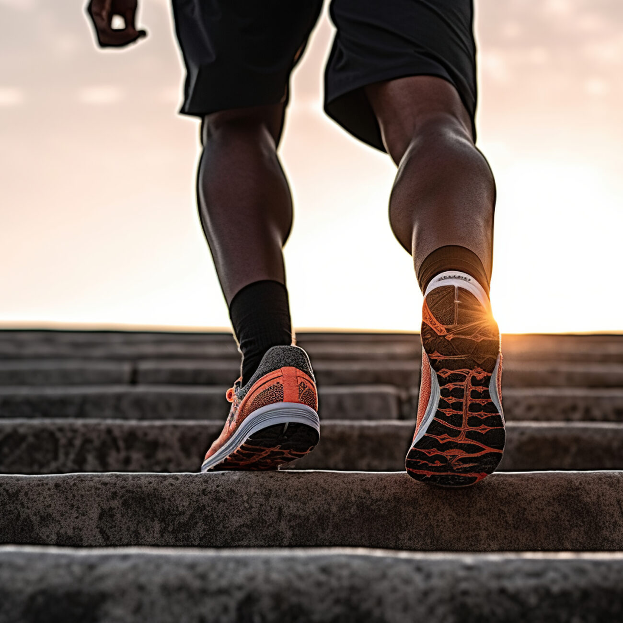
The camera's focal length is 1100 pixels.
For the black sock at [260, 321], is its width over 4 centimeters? Yes.
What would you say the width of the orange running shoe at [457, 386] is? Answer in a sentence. The breadth of the orange running shoe at [457, 386] is about 10 centimeters.
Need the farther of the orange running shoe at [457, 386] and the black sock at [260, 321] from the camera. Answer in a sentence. Seen from the camera, of the orange running shoe at [457, 386] and the black sock at [260, 321] the further one is the black sock.
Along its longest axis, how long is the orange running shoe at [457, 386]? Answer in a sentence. Tip to tip, the orange running shoe at [457, 386] measures about 27 centimeters.
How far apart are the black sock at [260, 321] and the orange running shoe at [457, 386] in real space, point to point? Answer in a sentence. The segment joining the black sock at [260, 321] and the orange running shoe at [457, 386] has a length of 38 centimeters.
